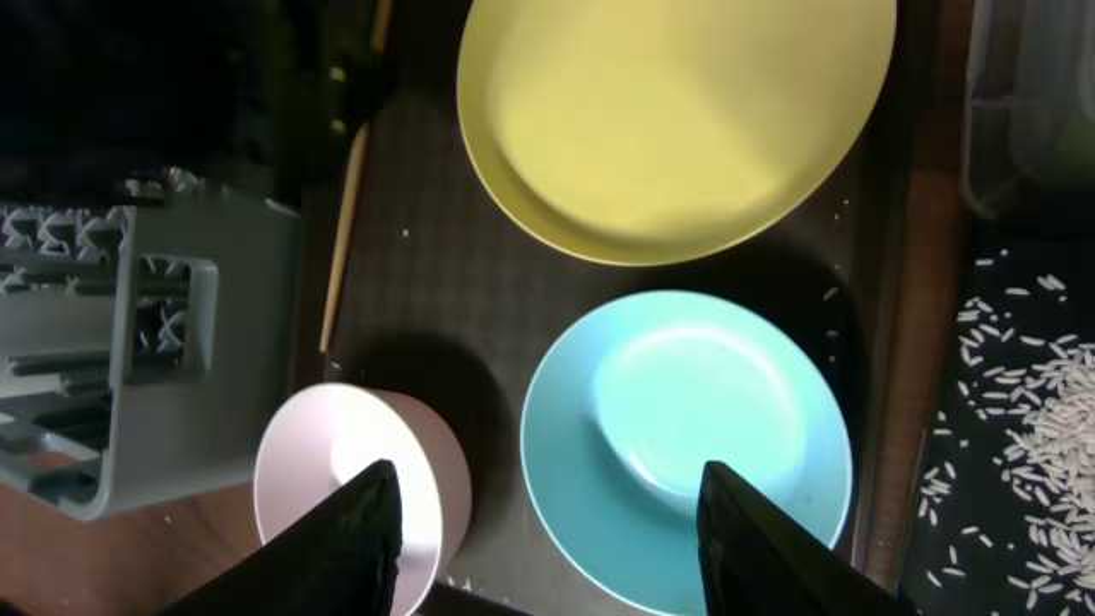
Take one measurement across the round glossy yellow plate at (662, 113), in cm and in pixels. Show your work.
Real span ~ 17.0 cm
Edges: (464, 132), (858, 132)
Apparent span = 858 - 464 = 394 px
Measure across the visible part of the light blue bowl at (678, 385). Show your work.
Real span ~ 11.8 cm
Edges: (541, 519), (816, 373)
Apparent span = sqrt((816 - 541)**2 + (519 - 373)**2) = 311 px
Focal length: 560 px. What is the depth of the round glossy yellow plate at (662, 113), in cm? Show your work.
Depth = focal length * real span / apparent span = 560 * 17.0 / 394 = 24.2 cm
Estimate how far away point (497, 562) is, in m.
0.283
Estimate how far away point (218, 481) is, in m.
0.314
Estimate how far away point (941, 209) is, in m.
0.207
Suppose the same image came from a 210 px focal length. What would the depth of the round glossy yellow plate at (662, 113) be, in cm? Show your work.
Depth = focal length * real span / apparent span = 210 * 17.0 / 394 = 9.1 cm
